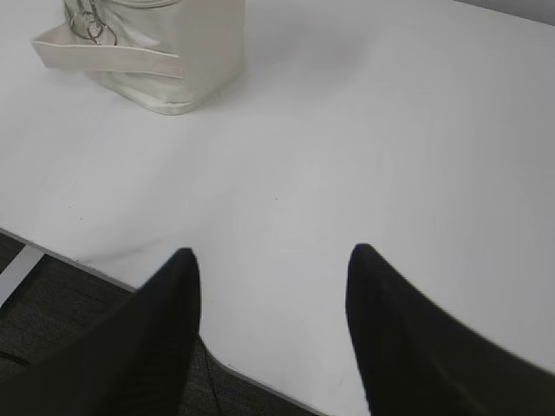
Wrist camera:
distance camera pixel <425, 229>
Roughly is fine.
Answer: It's roughly 15 in from the lens.
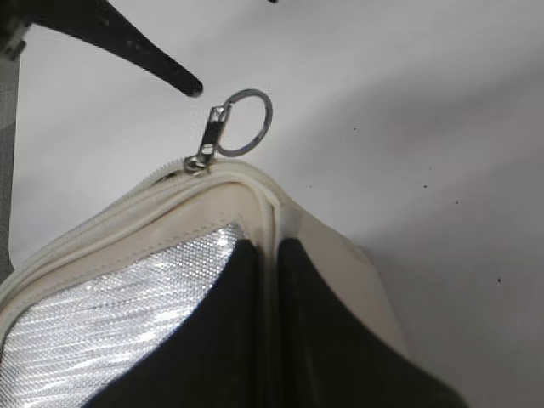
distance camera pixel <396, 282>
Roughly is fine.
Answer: It's roughly 8 in from the lens.
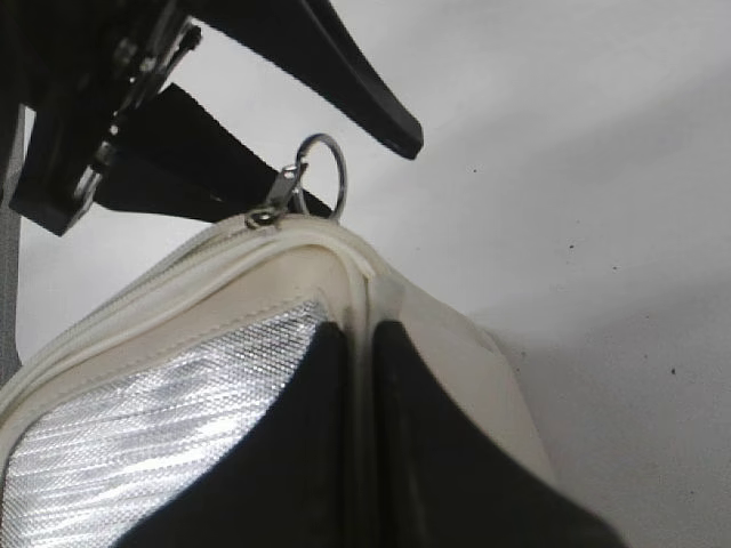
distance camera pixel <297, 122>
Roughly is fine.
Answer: It's roughly 12 in from the lens.
